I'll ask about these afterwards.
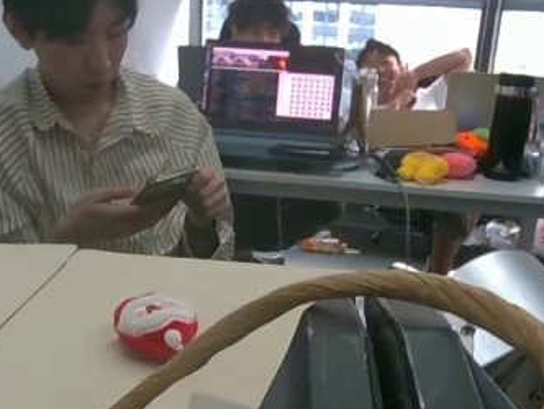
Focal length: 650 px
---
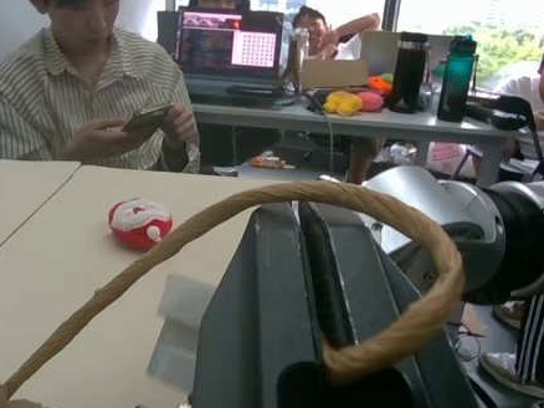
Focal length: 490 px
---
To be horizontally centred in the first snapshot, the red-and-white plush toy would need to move right.
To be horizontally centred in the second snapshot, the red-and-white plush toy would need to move right.
